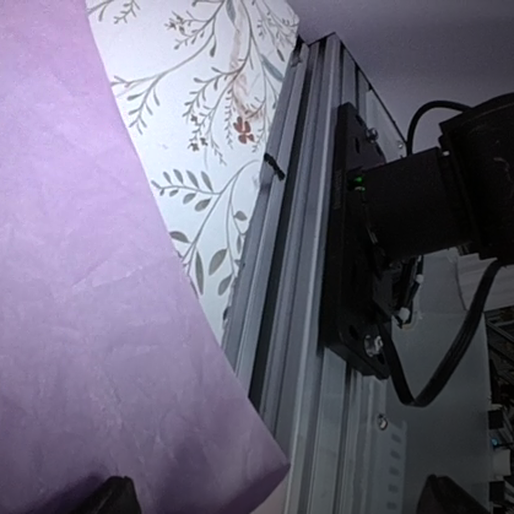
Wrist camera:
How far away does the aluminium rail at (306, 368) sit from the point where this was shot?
~0.18 meters
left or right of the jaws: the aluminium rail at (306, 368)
right
